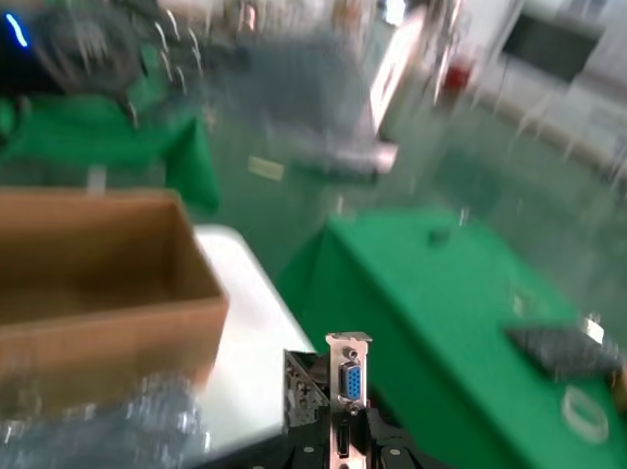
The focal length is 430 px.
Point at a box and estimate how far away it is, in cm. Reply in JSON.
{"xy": [99, 295], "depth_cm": 65.3}
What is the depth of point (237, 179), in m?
2.664
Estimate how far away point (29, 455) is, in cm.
43.5
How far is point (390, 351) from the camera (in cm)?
95.2
